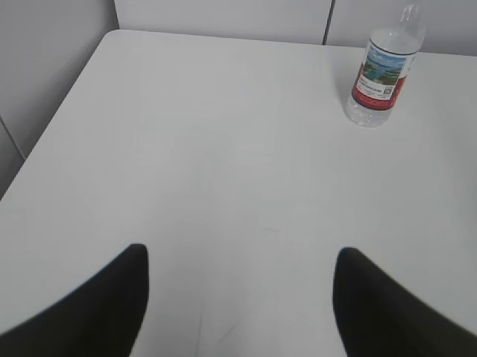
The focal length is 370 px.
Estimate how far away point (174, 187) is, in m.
0.439
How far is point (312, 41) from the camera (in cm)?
72.9
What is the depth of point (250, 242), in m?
0.392
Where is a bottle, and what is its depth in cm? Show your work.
Pixel: (393, 47)
Edges: (366, 51), (408, 70)
Size in pixels = √((408 − 366)² + (70 − 51)²) = 46 px
Physical size ≈ 5.9 cm
Distance = focal length × physical size ÷ size in pixels = 370 × 5.9 ÷ 46 = 47.5 cm
